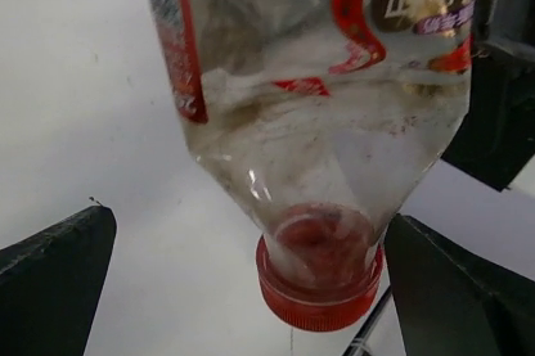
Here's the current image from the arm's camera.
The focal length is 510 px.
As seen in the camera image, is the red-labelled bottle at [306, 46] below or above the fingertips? above
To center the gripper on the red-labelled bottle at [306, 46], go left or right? right
